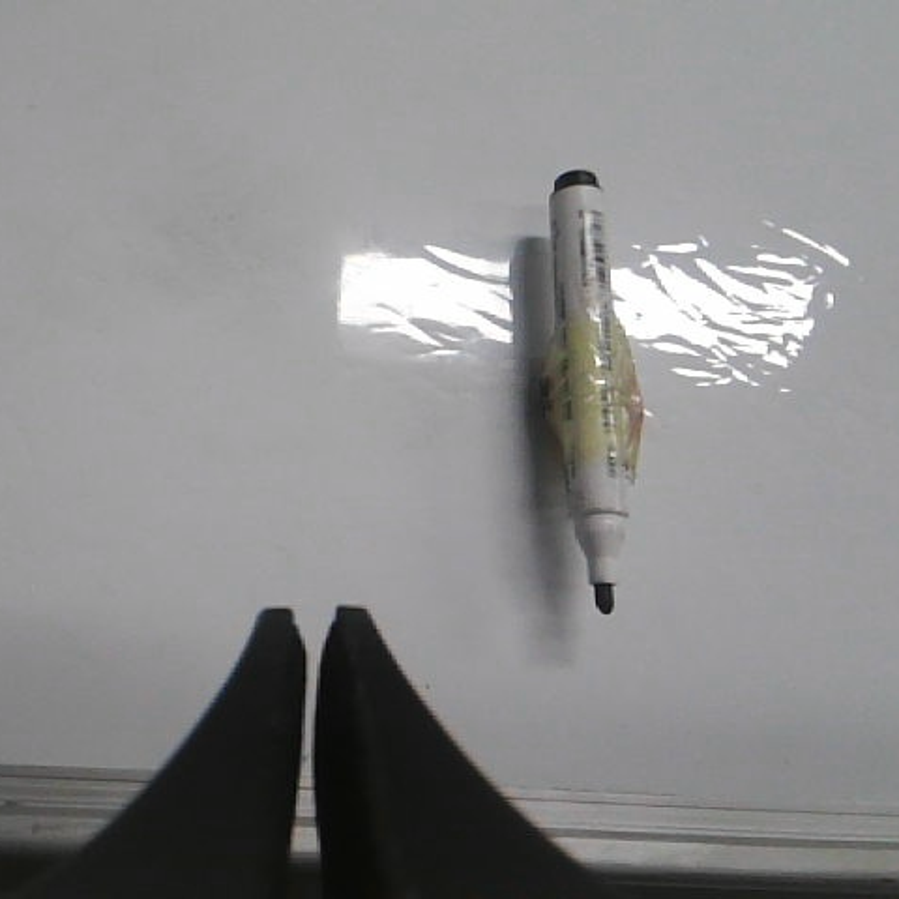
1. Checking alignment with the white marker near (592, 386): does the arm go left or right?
Pretty sure it's right.
